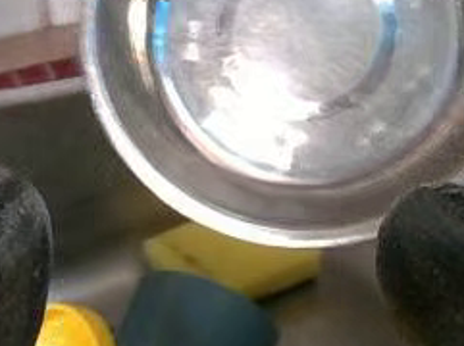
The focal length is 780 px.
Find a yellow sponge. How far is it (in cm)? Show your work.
Pixel: (253, 270)
Edge pixels: (146, 244), (309, 279)
Apparent size = sqrt((309 - 146)**2 + (279 - 244)**2) = 167 px
Physical size ~ 10.7 cm
Distance from the camera = focal length * physical size / apparent size = 780 * 10.7 / 167 = 50.0 cm
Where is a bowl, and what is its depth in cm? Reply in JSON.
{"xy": [312, 45], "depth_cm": 26.5}
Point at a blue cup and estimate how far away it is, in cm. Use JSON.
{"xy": [191, 329], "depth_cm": 38.1}
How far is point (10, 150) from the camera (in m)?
0.444
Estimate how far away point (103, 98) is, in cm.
25.1
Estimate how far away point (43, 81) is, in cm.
44.6
